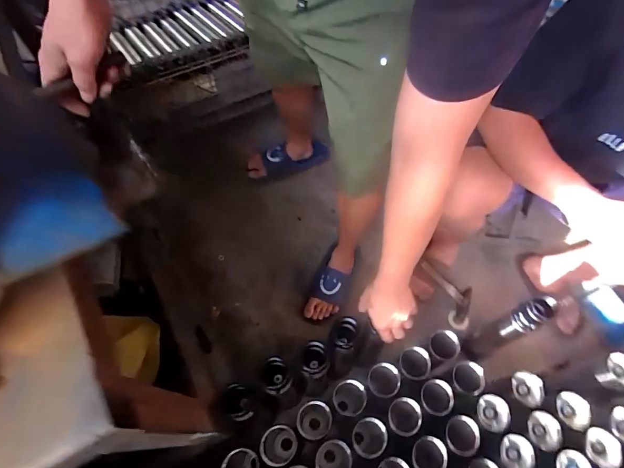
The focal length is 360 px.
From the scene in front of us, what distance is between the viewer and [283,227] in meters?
1.243

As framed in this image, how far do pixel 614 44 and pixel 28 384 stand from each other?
89.6 cm

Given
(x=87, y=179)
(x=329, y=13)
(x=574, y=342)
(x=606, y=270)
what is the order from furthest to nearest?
(x=574, y=342)
(x=606, y=270)
(x=329, y=13)
(x=87, y=179)

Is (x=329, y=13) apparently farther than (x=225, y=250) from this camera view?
No

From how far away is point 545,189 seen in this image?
2.014 feet

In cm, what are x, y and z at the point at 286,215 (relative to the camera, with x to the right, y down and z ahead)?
(-8.5, -6.3, 127.6)

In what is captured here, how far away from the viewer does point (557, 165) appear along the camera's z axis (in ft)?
1.960

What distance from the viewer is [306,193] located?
1387 mm

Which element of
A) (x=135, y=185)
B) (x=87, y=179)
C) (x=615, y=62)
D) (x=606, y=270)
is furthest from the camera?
(x=606, y=270)

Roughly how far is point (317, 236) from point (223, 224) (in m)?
0.333

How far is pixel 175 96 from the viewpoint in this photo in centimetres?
116.7

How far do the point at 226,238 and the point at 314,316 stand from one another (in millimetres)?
416

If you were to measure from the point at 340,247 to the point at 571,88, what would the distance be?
0.607 metres

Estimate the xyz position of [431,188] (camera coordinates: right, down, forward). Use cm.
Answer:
(12.6, -4.7, 37.4)

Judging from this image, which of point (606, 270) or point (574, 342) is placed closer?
point (606, 270)

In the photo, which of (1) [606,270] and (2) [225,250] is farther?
(2) [225,250]

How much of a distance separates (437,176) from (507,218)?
967mm

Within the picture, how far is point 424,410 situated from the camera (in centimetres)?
67.0

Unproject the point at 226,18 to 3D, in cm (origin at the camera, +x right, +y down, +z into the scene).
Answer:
(-35.3, -89.5, 156.9)

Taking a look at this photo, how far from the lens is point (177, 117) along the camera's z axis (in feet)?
3.886

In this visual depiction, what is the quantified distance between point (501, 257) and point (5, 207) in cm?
123.9

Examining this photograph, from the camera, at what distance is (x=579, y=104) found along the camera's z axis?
65.3 cm

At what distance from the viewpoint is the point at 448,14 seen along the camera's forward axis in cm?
23.7
